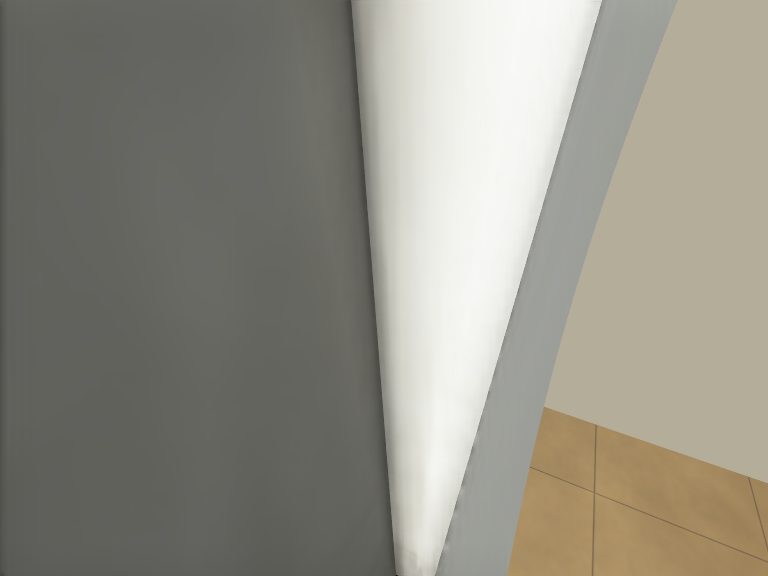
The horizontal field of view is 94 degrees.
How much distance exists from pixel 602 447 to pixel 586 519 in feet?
0.86

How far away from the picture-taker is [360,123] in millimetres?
192

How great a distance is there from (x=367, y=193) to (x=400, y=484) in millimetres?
465

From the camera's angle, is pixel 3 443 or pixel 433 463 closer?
pixel 3 443

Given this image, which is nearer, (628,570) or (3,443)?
(3,443)

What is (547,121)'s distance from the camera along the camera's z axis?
0.16 meters

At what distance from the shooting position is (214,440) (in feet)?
0.49

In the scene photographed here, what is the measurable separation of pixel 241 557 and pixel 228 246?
6.89 inches

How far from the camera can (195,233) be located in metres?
0.12

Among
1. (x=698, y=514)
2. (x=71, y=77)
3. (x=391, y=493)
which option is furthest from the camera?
(x=698, y=514)

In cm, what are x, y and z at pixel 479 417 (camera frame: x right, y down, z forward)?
(8.7, 11.8, 32.6)

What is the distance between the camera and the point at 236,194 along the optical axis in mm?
126

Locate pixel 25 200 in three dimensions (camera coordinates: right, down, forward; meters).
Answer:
(-0.075, -0.018, 0.075)

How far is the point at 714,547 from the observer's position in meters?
1.03

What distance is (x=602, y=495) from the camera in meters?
1.14

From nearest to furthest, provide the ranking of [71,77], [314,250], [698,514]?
1. [71,77]
2. [314,250]
3. [698,514]

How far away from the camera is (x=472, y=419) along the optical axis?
1.093ft

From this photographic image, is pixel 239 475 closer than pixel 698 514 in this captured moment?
Yes

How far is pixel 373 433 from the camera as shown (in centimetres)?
38.4

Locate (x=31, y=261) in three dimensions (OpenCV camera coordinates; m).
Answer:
(-0.077, -0.006, 0.078)

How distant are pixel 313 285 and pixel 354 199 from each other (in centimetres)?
5.7

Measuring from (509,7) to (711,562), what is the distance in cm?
151.6

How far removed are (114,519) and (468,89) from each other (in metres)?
0.21
